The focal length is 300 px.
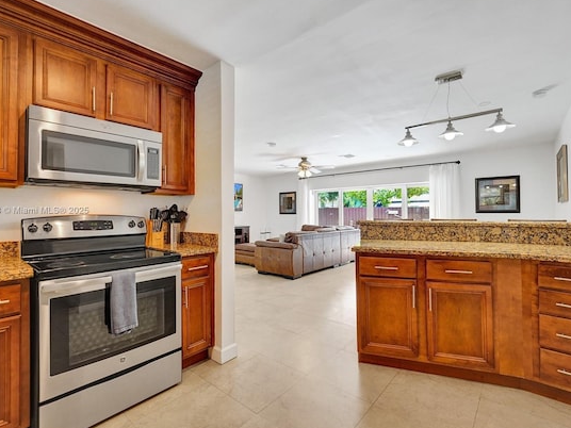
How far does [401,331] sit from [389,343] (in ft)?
0.43

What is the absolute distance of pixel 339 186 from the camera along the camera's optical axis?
28.0 feet

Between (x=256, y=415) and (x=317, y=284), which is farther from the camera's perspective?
(x=317, y=284)

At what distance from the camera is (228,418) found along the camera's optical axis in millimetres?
1760

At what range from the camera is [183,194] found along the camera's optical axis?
2708 millimetres

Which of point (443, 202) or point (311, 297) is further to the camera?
point (443, 202)

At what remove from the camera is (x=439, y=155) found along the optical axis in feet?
21.8

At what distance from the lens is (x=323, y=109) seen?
3736 mm

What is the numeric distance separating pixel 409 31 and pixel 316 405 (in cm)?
259

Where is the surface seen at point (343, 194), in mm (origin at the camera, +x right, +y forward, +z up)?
(1662, 8563, 565)

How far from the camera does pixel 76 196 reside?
2.33 m

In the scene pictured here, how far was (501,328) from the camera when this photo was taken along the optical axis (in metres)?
1.98

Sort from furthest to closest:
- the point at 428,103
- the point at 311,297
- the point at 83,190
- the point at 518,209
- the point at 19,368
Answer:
the point at 518,209 > the point at 311,297 > the point at 428,103 > the point at 83,190 > the point at 19,368

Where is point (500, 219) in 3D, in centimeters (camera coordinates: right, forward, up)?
(433, 600, -12)

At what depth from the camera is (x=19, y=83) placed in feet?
6.17

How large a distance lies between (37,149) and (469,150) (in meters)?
6.85

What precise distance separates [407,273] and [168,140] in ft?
7.19

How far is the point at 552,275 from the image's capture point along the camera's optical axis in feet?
6.04

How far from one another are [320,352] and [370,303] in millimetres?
656

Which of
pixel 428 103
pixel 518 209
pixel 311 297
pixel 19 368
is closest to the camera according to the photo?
pixel 19 368

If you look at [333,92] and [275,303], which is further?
[275,303]

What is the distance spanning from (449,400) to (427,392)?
13 centimetres

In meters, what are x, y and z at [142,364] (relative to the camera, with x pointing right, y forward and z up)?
(-0.90, 1.94, -0.95)
